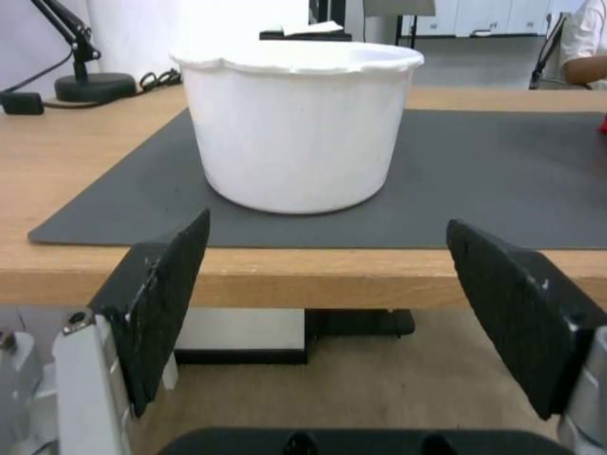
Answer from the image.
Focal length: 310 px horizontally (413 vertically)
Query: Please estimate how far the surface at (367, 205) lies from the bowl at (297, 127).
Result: That's roughly 9.8 cm.
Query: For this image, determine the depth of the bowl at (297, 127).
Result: I'd say 23.0 cm.
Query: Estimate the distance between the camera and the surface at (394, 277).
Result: Approximately 22.6 cm.
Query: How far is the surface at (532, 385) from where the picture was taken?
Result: 8.2 cm from the camera.
